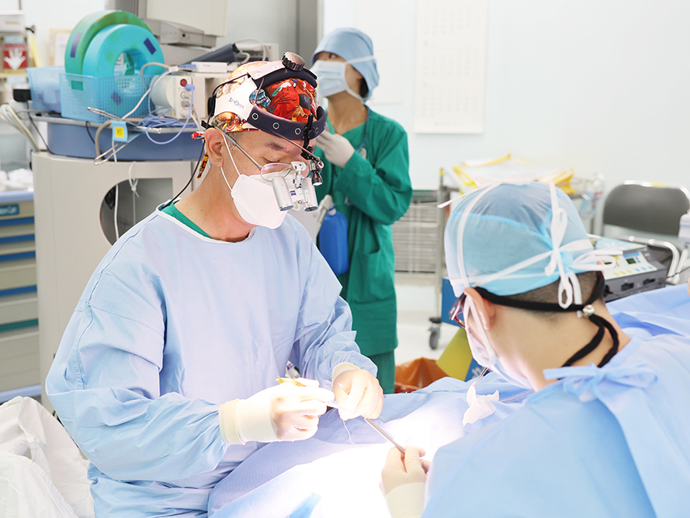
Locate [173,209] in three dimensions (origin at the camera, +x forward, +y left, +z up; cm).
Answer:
(147, 39, 11)

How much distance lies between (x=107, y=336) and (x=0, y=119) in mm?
2909

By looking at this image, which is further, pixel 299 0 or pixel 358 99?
pixel 299 0

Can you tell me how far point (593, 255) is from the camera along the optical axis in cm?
95

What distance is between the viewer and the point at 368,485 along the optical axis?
1.21 m

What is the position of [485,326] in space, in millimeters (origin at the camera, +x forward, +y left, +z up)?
(1022, -221, -106)

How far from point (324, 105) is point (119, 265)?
6.67 feet

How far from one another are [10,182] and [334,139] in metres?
1.97

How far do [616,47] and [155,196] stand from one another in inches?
130

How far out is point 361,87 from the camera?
266cm

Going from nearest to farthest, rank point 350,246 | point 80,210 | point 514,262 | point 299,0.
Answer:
point 514,262
point 80,210
point 350,246
point 299,0

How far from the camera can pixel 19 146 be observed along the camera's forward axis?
12.2 ft

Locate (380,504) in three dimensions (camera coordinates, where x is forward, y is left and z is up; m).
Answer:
(1.18, -0.06, -0.45)

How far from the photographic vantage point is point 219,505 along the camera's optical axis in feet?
4.24

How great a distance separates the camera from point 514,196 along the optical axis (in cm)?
99

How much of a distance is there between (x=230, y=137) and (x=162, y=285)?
36 centimetres

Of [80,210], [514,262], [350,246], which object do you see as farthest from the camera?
[350,246]

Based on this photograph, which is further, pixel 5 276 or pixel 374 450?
pixel 5 276

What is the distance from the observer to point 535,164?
14.6ft

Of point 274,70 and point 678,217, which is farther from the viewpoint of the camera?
point 678,217

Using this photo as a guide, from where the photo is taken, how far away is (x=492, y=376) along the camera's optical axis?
5.23 feet

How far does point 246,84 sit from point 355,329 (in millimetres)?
1314

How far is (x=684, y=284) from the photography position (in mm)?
1672
